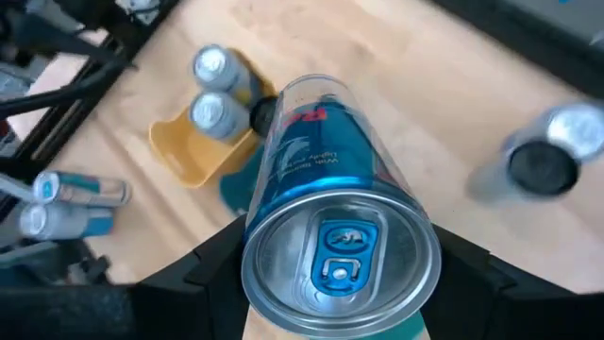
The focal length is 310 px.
Rotate this picture by 180°. Which side is the blue-marked can at (x=341, y=265) on relative to the silver soda can at (x=74, y=188), right or left?
left
Towing the blue-marked can at (x=341, y=265) and the silver soda can at (x=74, y=188) away from the lens together, is the blue-marked can at (x=341, y=265) the trailing one?
yes
Is it untrue that the silver soda can at (x=74, y=188) is not left of the blue-marked can at (x=341, y=265)?
yes
For the blue-marked can at (x=341, y=265) and the silver soda can at (x=74, y=188) to be equally far from the camera by moving only the silver soda can at (x=74, y=188), should the silver soda can at (x=74, y=188) go toward the camera or away from the camera?
toward the camera
